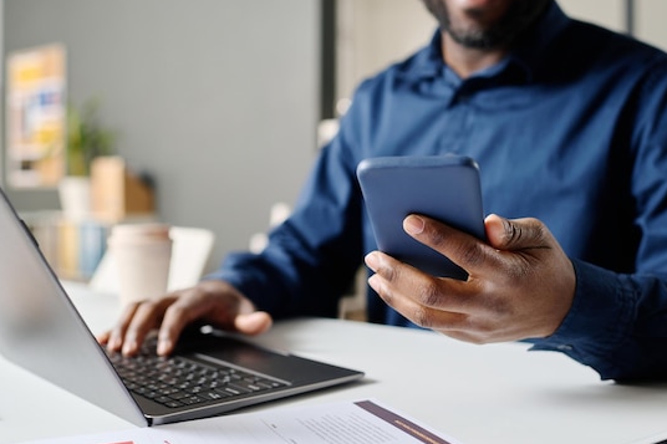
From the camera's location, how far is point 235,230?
374 centimetres

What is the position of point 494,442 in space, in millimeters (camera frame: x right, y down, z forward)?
(117, 160, 578)

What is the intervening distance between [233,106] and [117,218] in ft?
2.85

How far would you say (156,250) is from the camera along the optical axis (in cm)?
114

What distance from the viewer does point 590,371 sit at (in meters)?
0.79

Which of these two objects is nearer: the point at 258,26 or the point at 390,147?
the point at 390,147

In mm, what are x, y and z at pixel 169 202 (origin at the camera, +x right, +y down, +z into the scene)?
(-844, -103, 4113)

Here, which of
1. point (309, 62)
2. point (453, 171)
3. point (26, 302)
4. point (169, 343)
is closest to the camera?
point (453, 171)

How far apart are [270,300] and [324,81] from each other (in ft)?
7.77

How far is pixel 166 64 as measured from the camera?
4112mm

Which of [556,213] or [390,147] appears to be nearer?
[556,213]

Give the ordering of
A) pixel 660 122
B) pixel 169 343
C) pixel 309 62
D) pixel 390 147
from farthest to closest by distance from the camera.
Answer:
1. pixel 309 62
2. pixel 390 147
3. pixel 660 122
4. pixel 169 343

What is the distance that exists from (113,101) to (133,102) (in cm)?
20

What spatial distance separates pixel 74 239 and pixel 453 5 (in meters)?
3.47

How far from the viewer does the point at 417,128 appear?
1.28 m

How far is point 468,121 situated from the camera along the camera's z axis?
1.22 metres

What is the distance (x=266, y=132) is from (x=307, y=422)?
3.05 m

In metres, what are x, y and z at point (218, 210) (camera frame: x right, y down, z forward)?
(-0.55, -0.05, 3.83)

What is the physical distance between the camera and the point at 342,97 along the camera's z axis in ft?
11.2

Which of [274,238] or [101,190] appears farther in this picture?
[101,190]

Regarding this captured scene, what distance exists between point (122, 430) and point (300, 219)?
29.2 inches

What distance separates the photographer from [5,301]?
0.75 m

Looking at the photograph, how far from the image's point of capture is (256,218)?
364 cm
